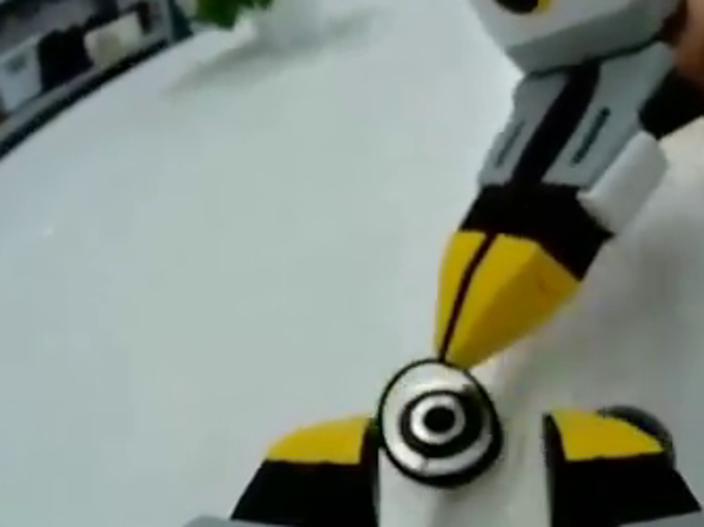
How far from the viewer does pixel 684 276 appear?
188 millimetres

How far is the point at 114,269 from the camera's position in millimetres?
320

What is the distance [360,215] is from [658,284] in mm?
188

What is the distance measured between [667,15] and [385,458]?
8.04 inches

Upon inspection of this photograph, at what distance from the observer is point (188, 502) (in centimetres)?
17.3

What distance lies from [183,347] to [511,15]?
23.5 cm

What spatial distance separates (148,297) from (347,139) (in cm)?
21.4

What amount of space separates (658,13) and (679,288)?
5.58 inches

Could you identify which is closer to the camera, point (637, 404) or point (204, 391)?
point (637, 404)

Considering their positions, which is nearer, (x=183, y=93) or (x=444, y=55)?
(x=444, y=55)

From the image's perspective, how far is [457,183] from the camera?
0.975 ft

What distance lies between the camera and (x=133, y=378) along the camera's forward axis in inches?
9.21

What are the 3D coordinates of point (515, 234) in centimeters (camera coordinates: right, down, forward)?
(5.3, -0.9, 13.9)

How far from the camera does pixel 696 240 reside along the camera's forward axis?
201mm

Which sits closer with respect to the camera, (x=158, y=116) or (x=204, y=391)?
(x=204, y=391)

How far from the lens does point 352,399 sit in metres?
0.196

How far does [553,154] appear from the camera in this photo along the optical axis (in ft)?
0.524

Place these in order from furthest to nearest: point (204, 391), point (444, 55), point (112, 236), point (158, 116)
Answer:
point (158, 116)
point (444, 55)
point (112, 236)
point (204, 391)

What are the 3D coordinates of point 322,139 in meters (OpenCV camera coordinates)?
(-0.029, -0.110, 0.394)

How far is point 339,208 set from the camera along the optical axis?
30.6 cm

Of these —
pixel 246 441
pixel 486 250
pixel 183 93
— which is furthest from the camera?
pixel 183 93

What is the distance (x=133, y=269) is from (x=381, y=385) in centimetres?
21.8

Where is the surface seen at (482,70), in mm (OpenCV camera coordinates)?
(140, -216, 450)
